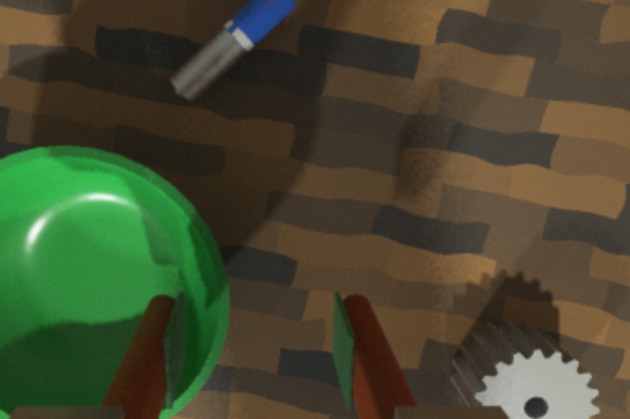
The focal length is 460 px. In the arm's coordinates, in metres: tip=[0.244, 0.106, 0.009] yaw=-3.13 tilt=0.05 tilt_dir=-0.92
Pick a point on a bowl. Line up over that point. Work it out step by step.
Bowl: at (65, 279)
Where the gripper would land: (261, 290)
Offset right in the picture ≈ -0.065 m
Offset up in the picture ≈ 0.005 m
Picture right, in the arm's axes = (cos(yaw), sin(yaw)) = (cos(-3.13), sin(-3.13)) = (-1.000, -0.012)
Picture up, in the arm's axes = (-sin(yaw), cos(yaw)) = (0.012, -1.000)
Move = offset right × picture right + offset up × picture up = -0.065 × (-1.000, -0.012) + 0.005 × (0.012, -1.000) = (0.065, -0.004) m
New position = tip + move = (0.244, 0.106) + (0.065, -0.004) = (0.309, 0.102) m
Length of the move = √(0.065² + (-0.004)²) = 0.065 m
Lined up before the move (within 0.02 m)? 0.065 ≥ 0.02, so no
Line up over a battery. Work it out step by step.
Battery: at (232, 42)
Where the gripper would land: (261, 290)
Offset right in the picture ≈ -0.008 m
Offset up in the picture ≈ 0.082 m
Picture right, in the arm's axes = (cos(yaw), sin(yaw)) = (cos(-3.13), sin(-3.13)) = (-1.000, -0.012)
Picture up, in the arm's axes = (-sin(yaw), cos(yaw)) = (0.012, -1.000)
Move = offset right × picture right + offset up × picture up = -0.008 × (-1.000, -0.012) + 0.082 × (0.012, -1.000) = (0.009, -0.082) m
New position = tip + move = (0.244, 0.106) + (0.009, -0.082) = (0.253, 0.024) m
Length of the move = √(0.009² + (-0.082)²) = 0.082 m
Lined up before the move (within 0.02 m)? 0.082 ≥ 0.02, so no
